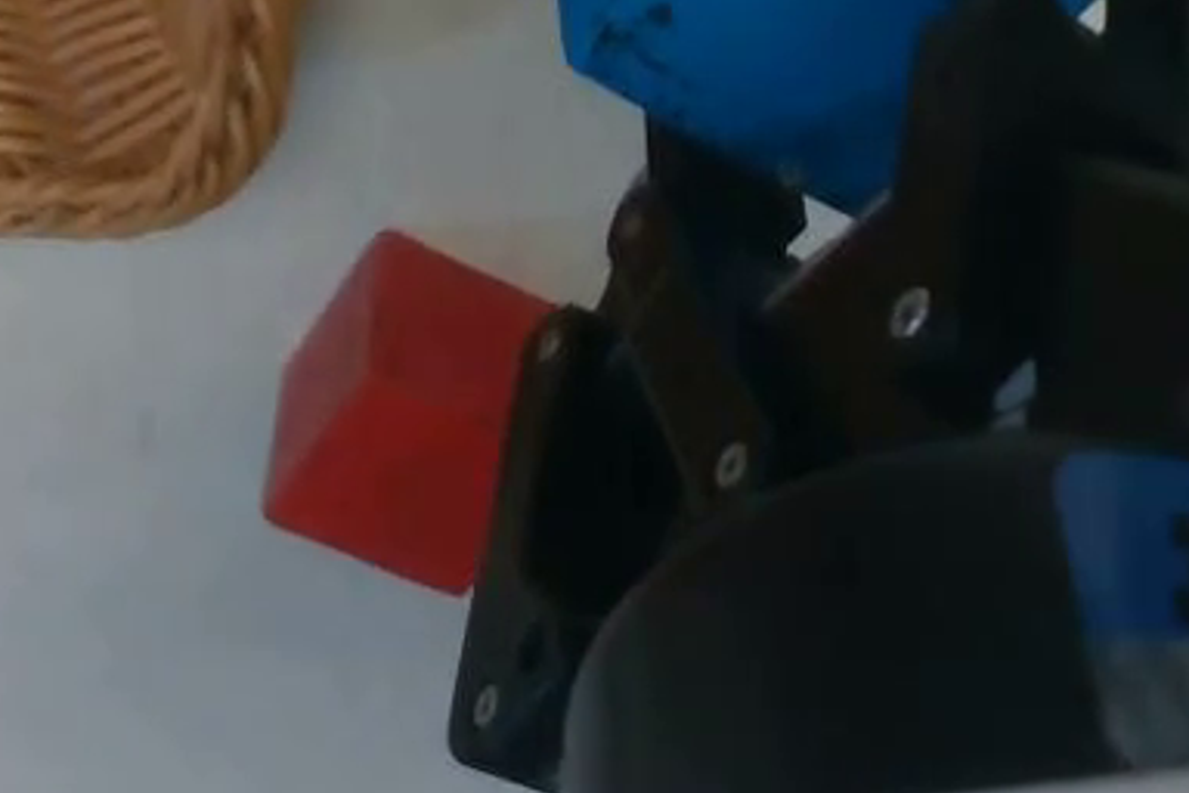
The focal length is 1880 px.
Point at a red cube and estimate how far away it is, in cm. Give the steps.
Position in the image: (407, 373)
Endpoints: (357, 557), (440, 255)
Span in pixels = sqrt((440 - 357)**2 + (557 - 255)**2) = 313 px
Physical span ~ 6.6 cm
Distance from the camera = focal length * physical span / span in pixels = 1880 * 6.6 / 313 = 39.6 cm
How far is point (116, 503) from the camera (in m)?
0.456
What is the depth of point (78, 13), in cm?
34.7
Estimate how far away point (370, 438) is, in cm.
38.0
